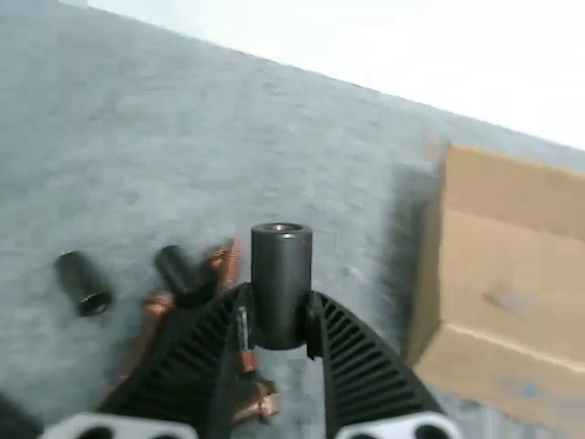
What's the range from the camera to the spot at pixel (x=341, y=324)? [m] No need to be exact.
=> Roughly 0.11 metres from the viewpoint.
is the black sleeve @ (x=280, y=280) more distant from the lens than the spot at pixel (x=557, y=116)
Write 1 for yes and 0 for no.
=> 0
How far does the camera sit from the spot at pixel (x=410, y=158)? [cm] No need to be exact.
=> The spot at pixel (x=410, y=158) sits about 35 centimetres away.
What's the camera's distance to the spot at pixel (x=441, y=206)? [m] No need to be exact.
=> About 0.23 metres from the camera.
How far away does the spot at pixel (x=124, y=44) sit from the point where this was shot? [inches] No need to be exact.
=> Roughly 18 inches.
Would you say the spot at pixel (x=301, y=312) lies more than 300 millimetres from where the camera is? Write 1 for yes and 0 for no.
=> 0
